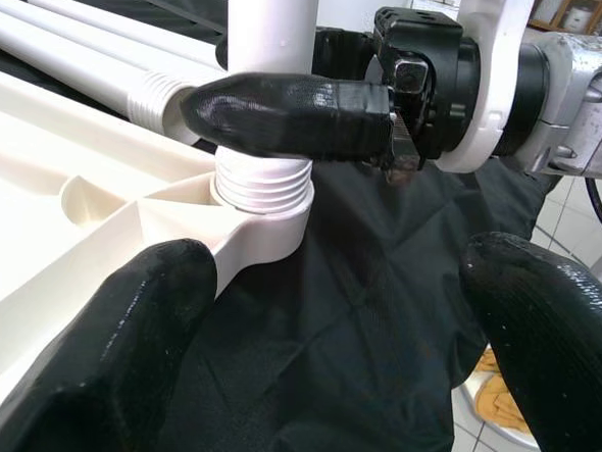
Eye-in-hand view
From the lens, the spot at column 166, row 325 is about 7 centimetres away.
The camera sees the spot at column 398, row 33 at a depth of 14 centimetres.
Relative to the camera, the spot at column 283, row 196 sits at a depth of 21 centimetres.
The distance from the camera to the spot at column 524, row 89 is 14 centimetres.
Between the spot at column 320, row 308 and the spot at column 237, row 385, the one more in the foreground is the spot at column 237, row 385.
